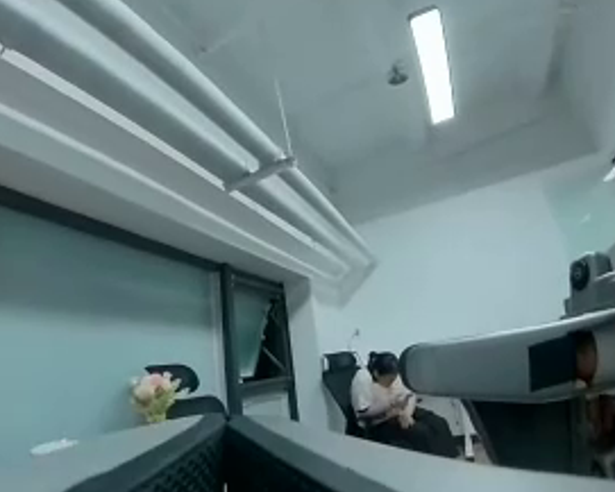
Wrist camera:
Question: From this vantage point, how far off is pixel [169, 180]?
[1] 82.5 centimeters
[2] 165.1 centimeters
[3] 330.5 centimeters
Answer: 2

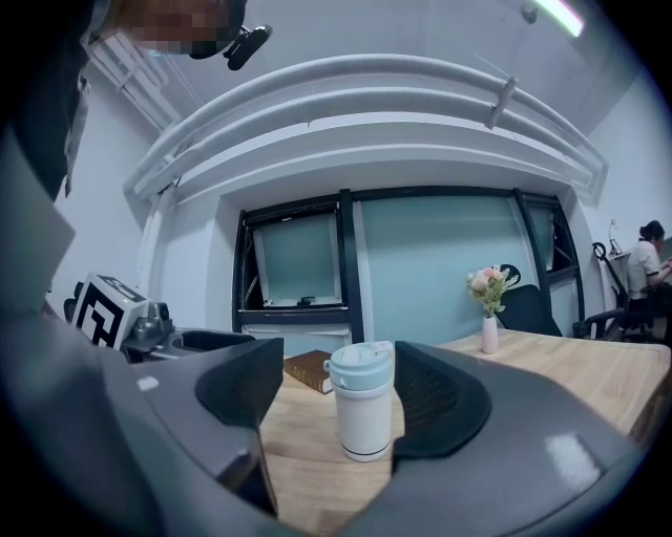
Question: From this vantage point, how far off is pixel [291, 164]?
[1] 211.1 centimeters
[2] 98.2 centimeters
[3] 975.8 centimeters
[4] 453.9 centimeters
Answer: 2

